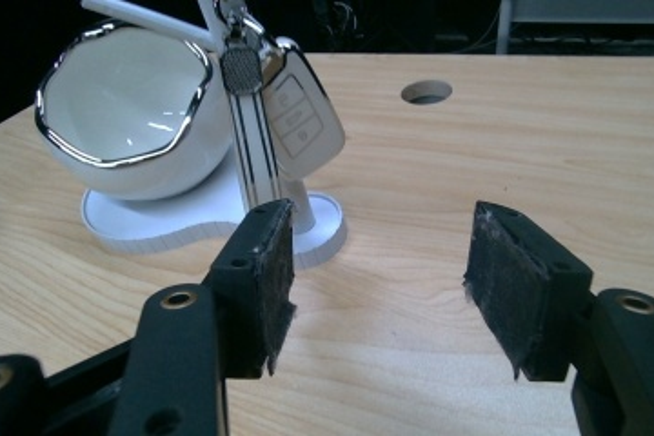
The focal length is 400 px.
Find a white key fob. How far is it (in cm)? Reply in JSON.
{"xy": [306, 128], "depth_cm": 19.6}
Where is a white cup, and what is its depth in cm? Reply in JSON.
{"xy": [135, 124], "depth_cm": 33.3}
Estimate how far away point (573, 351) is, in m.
0.074
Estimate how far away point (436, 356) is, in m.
0.198
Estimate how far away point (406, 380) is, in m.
0.192
